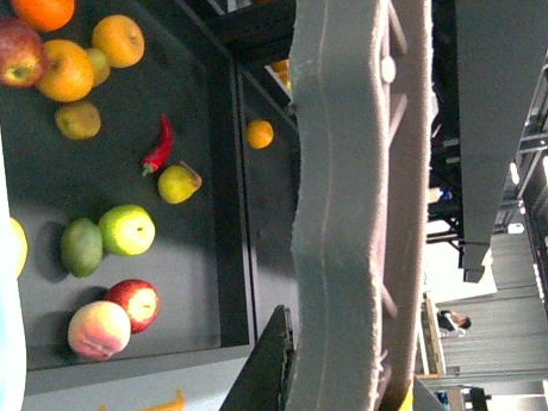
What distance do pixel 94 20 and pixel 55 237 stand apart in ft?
1.252

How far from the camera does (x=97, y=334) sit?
1.945 ft

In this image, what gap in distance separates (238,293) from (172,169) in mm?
305

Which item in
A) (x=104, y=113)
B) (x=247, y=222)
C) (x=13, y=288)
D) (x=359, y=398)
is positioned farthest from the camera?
(x=247, y=222)

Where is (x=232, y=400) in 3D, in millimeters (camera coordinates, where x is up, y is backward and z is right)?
(-29, -70, -6)

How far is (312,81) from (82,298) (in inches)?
26.01

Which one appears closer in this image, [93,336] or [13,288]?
[13,288]

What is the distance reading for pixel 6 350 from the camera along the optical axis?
209 mm

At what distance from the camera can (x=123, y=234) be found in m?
0.680

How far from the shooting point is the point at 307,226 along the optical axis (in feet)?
0.203

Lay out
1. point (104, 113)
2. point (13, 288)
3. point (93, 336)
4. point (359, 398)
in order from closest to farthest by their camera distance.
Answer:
point (359, 398), point (13, 288), point (93, 336), point (104, 113)

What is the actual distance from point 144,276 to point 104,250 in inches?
3.91

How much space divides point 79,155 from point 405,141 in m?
0.701

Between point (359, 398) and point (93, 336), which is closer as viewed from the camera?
point (359, 398)

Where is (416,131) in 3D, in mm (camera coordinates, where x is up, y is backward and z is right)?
(10, -65, 19)

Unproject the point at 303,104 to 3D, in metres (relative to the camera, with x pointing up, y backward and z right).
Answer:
(0.013, -0.063, 0.004)

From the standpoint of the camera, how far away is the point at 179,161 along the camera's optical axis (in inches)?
37.70

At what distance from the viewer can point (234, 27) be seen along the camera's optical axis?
1.141m

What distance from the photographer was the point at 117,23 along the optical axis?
29.85 inches

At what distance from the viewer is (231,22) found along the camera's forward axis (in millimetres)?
1141

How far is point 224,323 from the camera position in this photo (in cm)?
98.6

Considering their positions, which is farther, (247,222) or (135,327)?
(247,222)

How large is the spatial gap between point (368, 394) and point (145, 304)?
2.183 ft
